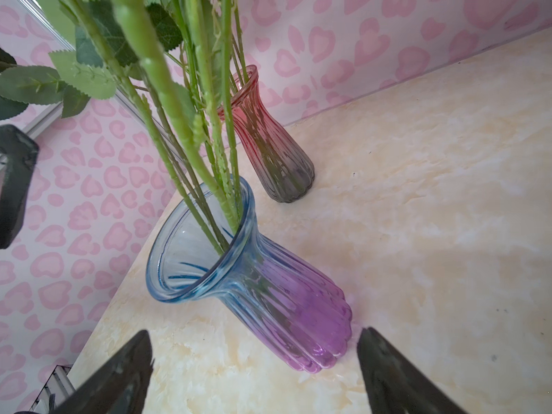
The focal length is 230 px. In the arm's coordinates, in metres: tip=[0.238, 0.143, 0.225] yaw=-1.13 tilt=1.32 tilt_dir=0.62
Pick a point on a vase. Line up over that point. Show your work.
Vase: at (285, 300)
Spot straight below the gripper: (385, 408)
Gap right in the picture ~ -0.028 m
Gap up in the picture ~ 0.060 m
Picture right, in the arm's axes = (cos(yaw), sin(yaw)) = (cos(-1.13), sin(-1.13)) = (0.427, -0.904)
Picture up, in the arm's axes = (-sin(yaw), cos(yaw)) = (0.904, 0.427)
Move = gap right * picture right + gap up * picture up = -0.028 * (0.427, -0.904) + 0.060 * (0.904, 0.427) = (0.042, 0.051) m
Goal = tip + move = (0.238, 0.143) + (0.042, 0.051) = (0.280, 0.194) m
Distance to move = sqrt(0.042**2 + 0.051**2) = 0.066 m
Lined up before moving (within 0.02 m)? 0.066 >= 0.02, so no
